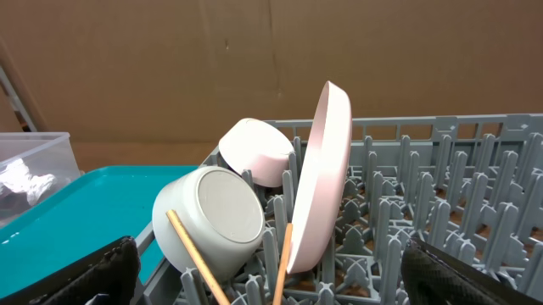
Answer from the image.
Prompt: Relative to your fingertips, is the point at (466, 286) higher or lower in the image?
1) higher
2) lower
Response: 2

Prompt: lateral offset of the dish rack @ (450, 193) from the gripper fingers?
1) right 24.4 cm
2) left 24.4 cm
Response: 1

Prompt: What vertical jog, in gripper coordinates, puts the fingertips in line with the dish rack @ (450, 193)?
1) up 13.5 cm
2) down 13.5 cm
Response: 2

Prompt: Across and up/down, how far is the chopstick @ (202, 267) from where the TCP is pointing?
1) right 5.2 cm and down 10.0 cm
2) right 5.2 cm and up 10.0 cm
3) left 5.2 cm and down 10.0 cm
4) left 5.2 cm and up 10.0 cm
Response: 3

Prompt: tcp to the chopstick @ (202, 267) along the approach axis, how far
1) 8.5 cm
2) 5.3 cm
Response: 1

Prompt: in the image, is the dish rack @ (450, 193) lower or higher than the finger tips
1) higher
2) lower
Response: 1

